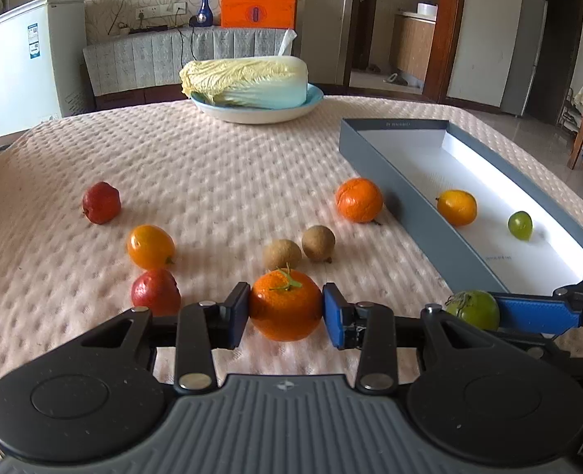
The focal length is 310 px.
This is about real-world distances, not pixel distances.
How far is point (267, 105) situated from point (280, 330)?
37.0 cm

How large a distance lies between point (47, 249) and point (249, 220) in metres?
0.18

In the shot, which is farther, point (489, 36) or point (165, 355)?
point (489, 36)

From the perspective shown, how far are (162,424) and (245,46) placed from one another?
177.9 centimetres

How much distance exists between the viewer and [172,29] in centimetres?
147.6

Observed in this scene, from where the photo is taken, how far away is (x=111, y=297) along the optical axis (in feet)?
0.59

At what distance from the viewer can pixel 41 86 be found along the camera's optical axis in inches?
42.65

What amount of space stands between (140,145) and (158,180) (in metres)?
0.10

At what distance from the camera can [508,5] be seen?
1.69 meters

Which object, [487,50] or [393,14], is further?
[393,14]

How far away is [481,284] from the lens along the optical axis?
0.17 metres

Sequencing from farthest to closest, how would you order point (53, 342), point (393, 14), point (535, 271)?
point (393, 14) → point (535, 271) → point (53, 342)

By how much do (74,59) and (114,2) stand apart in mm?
513

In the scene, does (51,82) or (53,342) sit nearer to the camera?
(53,342)

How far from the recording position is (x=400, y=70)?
297.7cm

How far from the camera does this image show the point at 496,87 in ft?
7.67

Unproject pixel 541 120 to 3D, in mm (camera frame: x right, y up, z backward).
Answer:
(3357, 1484, -2860)

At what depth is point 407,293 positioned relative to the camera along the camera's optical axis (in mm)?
204

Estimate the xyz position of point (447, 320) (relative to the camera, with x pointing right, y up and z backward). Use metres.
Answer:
(0.050, -0.027, -0.087)

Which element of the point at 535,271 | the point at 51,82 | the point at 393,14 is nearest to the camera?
the point at 535,271

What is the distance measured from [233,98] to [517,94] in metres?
3.54

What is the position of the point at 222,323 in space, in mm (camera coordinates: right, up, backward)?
(-24, -31, -106)

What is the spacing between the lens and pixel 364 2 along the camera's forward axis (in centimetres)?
262.8
